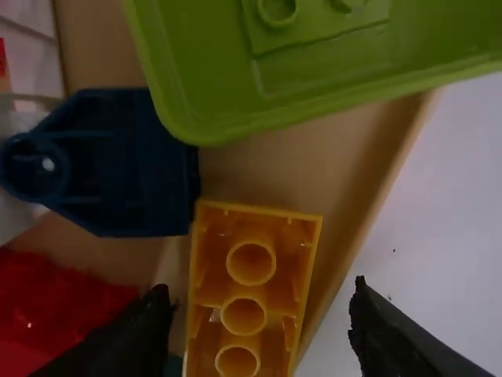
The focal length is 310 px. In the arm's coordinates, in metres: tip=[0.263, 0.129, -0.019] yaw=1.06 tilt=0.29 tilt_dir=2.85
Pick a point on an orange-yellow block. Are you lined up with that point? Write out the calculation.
Orange-yellow block: pixel (252, 271)
Going straight down, the gripper lands at: (259, 302)
Gap right in the image ~ -0.001 m
Gap up in the image ~ 0.016 m
Image right, in the arm's axes = (cos(yaw), sin(yaw)) = (cos(1.06), sin(1.06)) = (0.489, 0.872)
Image up, in the arm's axes = (-sin(yaw), cos(yaw)) = (-0.872, 0.489)
Move = gap right * image right + gap up * image up = -0.001 * (0.489, 0.872) + 0.016 * (-0.872, 0.489) = (-0.014, 0.007) m
New position = tip + move = (0.263, 0.129) + (-0.014, 0.007) = (0.249, 0.136) m
Length of the move = sqrt((-0.014)**2 + 0.007**2) = 0.016 m
Lined up (within 0.02 m)? 0.016 < 0.02, so yes
